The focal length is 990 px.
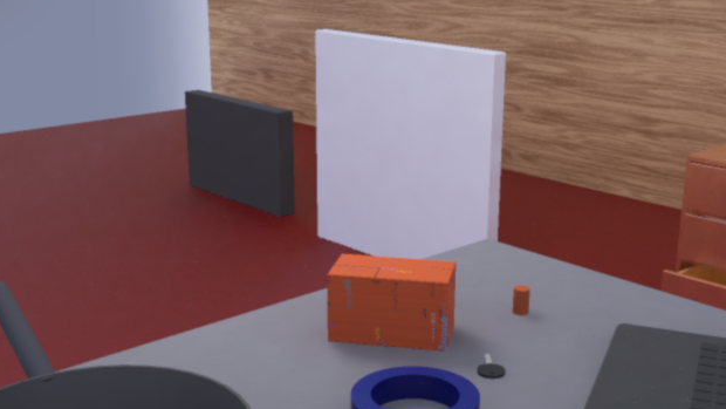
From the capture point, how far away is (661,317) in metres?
1.065

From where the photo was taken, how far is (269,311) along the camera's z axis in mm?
1082

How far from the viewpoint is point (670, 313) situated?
107.5 centimetres

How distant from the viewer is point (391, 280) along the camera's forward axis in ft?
3.183

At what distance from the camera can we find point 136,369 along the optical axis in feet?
2.760

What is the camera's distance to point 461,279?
1.178 meters

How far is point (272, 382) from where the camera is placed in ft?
2.995
